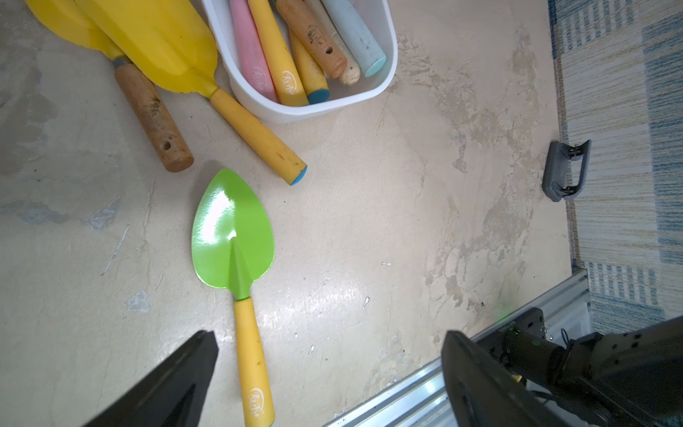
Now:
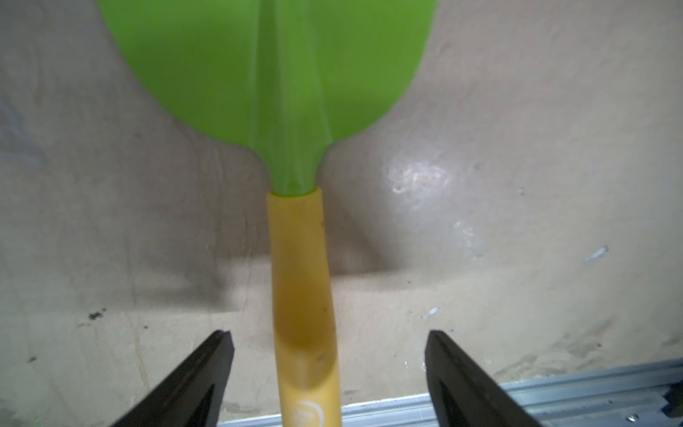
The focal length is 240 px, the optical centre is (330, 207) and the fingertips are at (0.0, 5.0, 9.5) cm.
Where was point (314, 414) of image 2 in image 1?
[259, 395]
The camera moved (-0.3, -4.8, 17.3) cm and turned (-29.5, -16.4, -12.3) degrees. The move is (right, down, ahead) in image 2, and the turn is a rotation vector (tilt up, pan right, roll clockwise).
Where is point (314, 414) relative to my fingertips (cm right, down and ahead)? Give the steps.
Match in image 1: (259, 395)
Lens distortion: small
With the camera's turn undone = (259, 395) rotated by (29.5, 16.4, 12.3) degrees = (319, 232)
Parallax in y = 232 - 414 = -182 px
Pixels from centre = 232 - 207 = 25 px
Depth = (focal length * move down - pixels from centre * move ahead) / parallax = (240 * (-4.8) - 25 * 17.3) / (-182) = (-1152 - 432.5) / (-182) = -1584.5 / (-182) = 8.7 cm
Right of the camera: about -0.6 cm
Down from the camera: about 7.1 cm
Offset = (right, down, depth) - fingertips = (-0.6, 7.1, 8.7) - (0.0, 5.0, 9.5) = (-0.6, 2.1, -0.8) cm
Would the fingertips close on that exact spot? maybe
